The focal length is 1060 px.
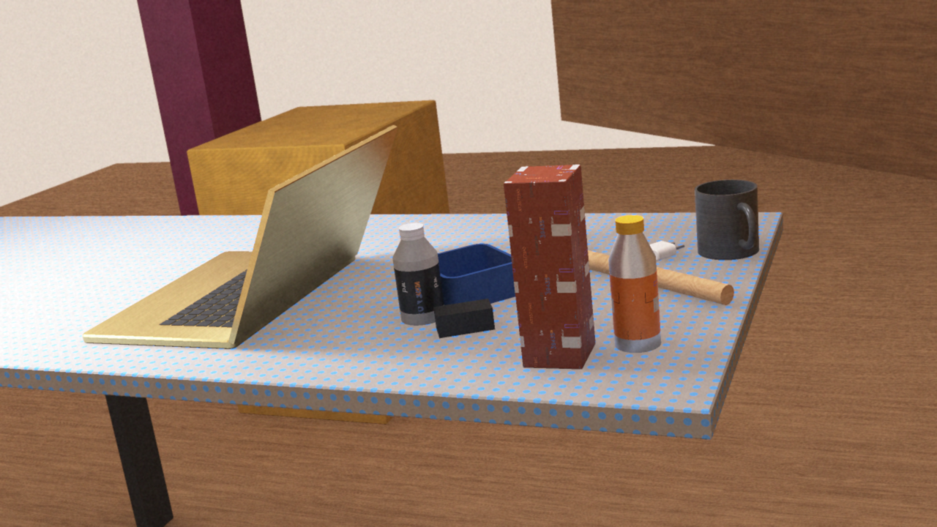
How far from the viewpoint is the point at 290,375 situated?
3.904 feet

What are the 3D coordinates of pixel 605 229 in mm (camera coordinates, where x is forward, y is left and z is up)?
(1588, -205, 51)

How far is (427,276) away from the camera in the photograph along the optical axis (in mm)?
1278

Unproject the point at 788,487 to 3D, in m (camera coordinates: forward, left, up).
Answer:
(2.376, -0.720, -0.503)

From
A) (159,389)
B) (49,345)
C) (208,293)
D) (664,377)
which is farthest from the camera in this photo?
(208,293)

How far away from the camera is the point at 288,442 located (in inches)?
113.11

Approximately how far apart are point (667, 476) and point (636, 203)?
240.0cm

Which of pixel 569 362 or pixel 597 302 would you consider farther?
pixel 597 302

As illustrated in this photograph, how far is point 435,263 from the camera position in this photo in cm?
128.6

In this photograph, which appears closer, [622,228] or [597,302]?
[622,228]

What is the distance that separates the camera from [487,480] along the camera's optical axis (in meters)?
2.557

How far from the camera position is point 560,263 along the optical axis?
3.556 ft

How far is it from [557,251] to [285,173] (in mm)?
1782

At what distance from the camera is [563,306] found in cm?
109.9

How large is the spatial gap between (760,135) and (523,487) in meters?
3.368

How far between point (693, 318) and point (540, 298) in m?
0.217

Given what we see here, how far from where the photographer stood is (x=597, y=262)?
54.63 inches
